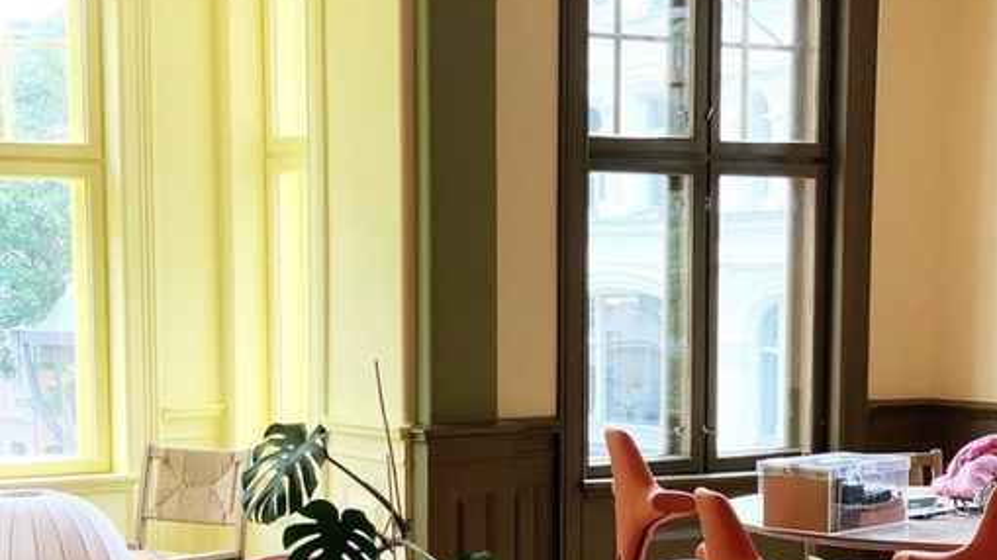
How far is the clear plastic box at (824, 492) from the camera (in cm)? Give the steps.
Endpoints: (760, 499), (909, 485)
Physical span ≈ 38.8 cm
Apparent span = √((909 − 760)² + (499 − 485)²) = 150 px
Focal length ≈ 2120 px
Depth = focal length × physical span ÷ apparent span = 2120 × 38.8 ÷ 150 = 548.4 cm
